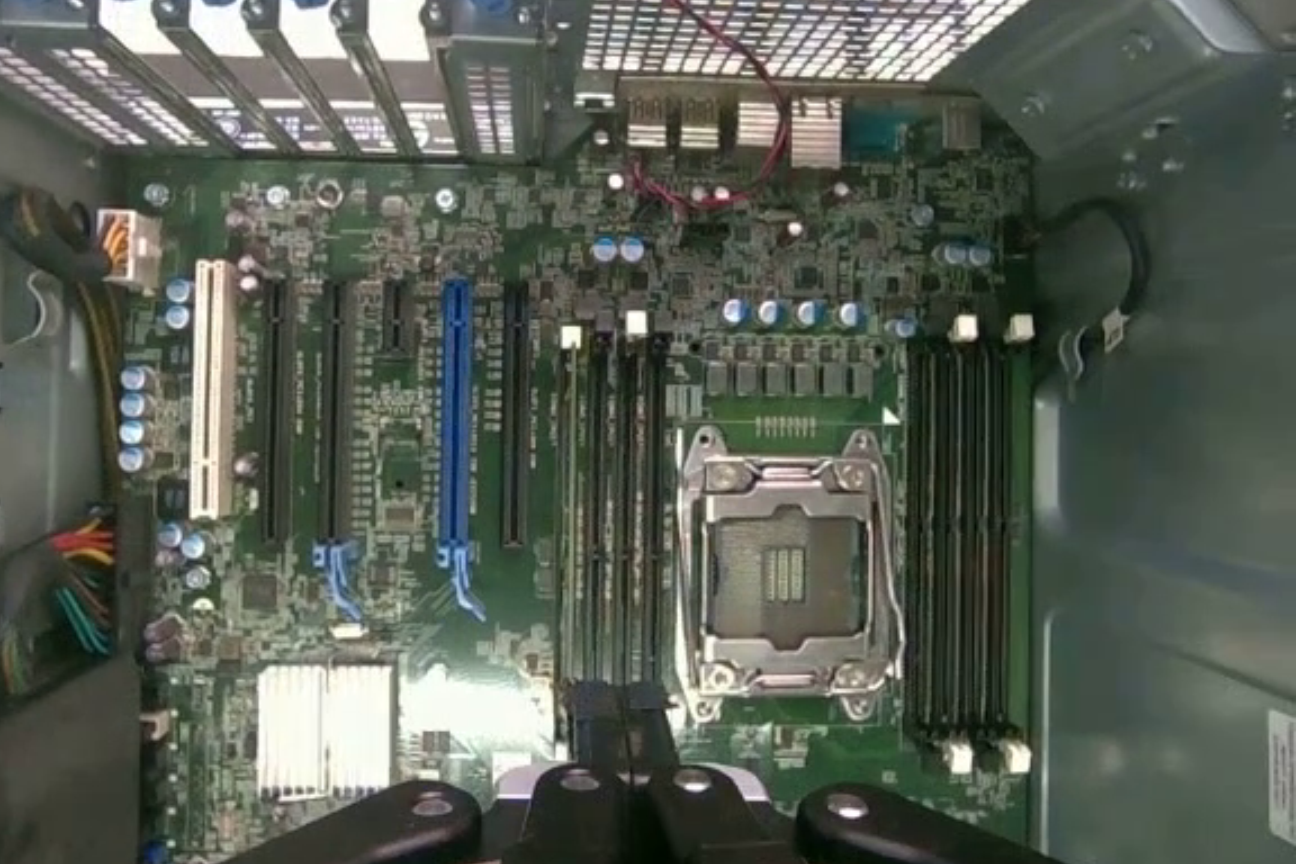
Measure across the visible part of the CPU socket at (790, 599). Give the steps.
Real size: about 8.3 cm
Edges: (790, 457), (790, 696)
Size in the image = 696 - 457 = 239 px
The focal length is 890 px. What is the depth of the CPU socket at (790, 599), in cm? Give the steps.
Distance = focal length * real size / size in the image = 890 * 8.3 / 239 = 30.9 cm
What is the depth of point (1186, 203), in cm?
24.6
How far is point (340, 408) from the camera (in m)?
0.30
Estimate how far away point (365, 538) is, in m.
0.31
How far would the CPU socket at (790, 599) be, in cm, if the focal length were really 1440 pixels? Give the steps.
Distance = focal length * real size / size in the image = 1440 * 8.3 / 239 = 50.0 cm
